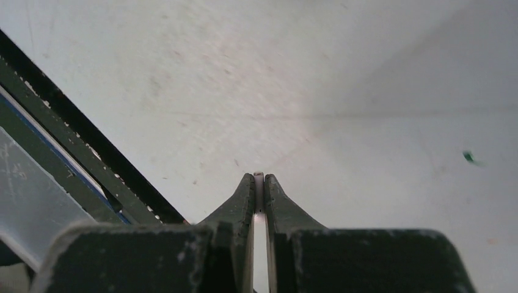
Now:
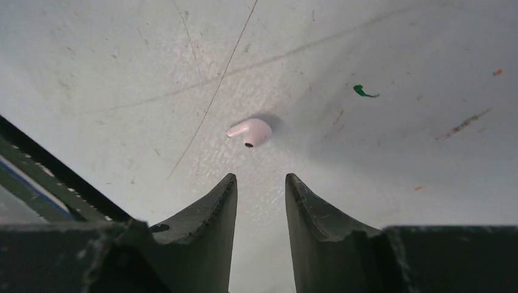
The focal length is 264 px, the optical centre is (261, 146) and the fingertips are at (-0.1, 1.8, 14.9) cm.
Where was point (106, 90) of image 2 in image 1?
[203, 98]
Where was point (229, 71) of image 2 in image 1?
[348, 113]
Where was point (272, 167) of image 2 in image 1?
[353, 198]
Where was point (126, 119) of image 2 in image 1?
[215, 127]
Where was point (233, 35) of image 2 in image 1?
[366, 86]
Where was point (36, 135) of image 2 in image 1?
[96, 117]
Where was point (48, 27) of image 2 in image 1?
[162, 29]
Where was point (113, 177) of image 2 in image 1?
[173, 174]
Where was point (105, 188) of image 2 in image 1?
[159, 182]
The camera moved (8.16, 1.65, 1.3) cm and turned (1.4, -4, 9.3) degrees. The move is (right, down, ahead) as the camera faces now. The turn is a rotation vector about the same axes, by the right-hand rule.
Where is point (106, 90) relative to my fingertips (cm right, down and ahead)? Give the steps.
In image 1: (203, 98)
Lens distortion: small
Corrected for the turn = (203, 98) rotated by (-1.4, 4, -9.3) degrees = (216, 114)
Shift in x = 216 - 106 = 110 px
Pixels from centre = 216 - 261 = -45 px
Depth = (focal length · move right - pixels from centre · move ahead) / shift = (264 · 8.16 - (-45) · 1.3) / 110 = (2154.24 - (-58.5)) / 110 = 2212.74 / 110 = 20.1 cm
Right of the camera ≈ -11.9 cm
Down from the camera ≈ -4.4 cm
Offset = (right, down, depth) - fingertips = (-11.9, -4.4, 20.1) - (-0.1, 1.8, 14.9) = (-11.8, -6.2, 5.2) cm
If I closed now, would that point be between the fingertips? no
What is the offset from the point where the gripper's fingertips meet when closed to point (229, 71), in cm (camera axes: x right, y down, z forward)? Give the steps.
In image 1: (348, 113)
Lens distortion: small
Corrected for the turn = (348, 113) rotated by (-1.4, 4, -9.3) degrees = (362, 103)
Shift in x = 362 - 229 = 133 px
Pixels from centre = 362 - 261 = 101 px
Depth = (focal length · move right - pixels from centre · move ahead) / shift = (264 · 8.16 - 101 · 1.3) / 133 = (2154.24 - 131.3) / 133 = 2022.94 / 133 = 15.2 cm
Right of the camera = (x - centre x) · depth / focal length = (229 - 261) · 15.2 / 264 = -1.8 cm
Down from the camera = (y - centre y) · depth / focal length = (71 - 146) · 15.2 / 264 = -4.3 cm
Offset = (right, down, depth) - fingertips = (-1.8, -4.3, 15.2) - (-0.1, 1.8, 14.9) = (-1.7, -6.1, 0.3) cm
If I closed now, would that point be between the fingertips? no
